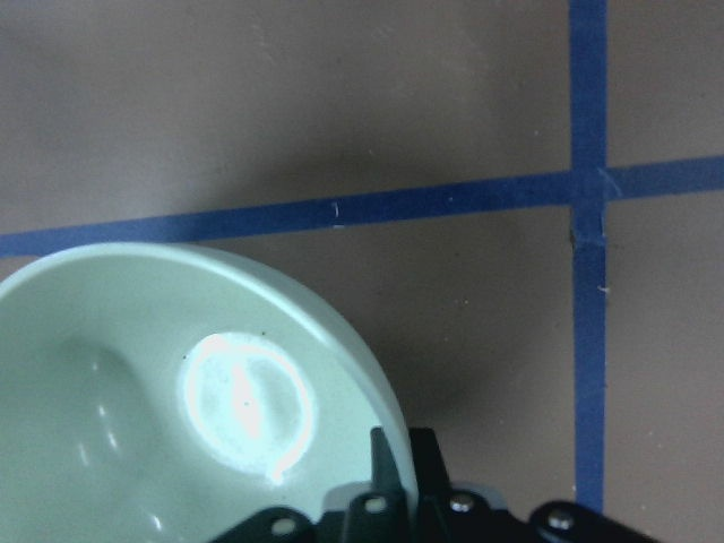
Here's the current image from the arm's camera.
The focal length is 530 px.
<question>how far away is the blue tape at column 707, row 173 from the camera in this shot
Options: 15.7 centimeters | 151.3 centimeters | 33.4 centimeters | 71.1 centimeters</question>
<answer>15.7 centimeters</answer>
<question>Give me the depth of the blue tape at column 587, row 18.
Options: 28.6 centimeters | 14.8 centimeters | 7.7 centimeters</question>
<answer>14.8 centimeters</answer>
